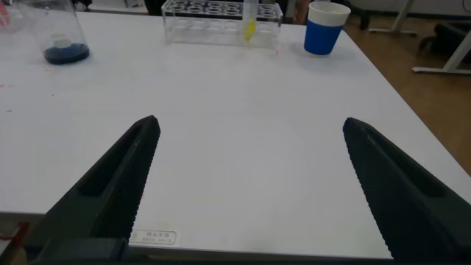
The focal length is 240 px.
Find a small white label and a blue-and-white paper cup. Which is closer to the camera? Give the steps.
Small white label: at (159, 238), depth ≈ 20.9 cm
Blue-and-white paper cup: at (327, 15), depth ≈ 43.3 cm
Comparison: 20.9 < 43.3
Closer: small white label
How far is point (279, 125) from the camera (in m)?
0.333
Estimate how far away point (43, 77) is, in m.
0.390
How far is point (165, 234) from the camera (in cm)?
21.3
